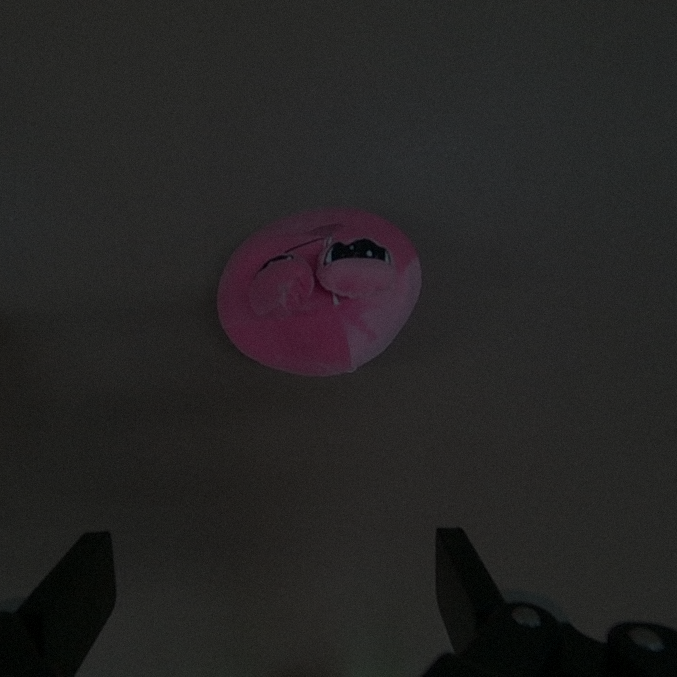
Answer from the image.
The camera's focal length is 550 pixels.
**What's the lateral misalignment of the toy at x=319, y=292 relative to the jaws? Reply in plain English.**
Roughly 1.9 cm to the right.

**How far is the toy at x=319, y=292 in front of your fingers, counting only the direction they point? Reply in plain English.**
Around 26.1 cm forward.

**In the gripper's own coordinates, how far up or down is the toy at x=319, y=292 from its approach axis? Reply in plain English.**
Target offset 6.7 cm up.

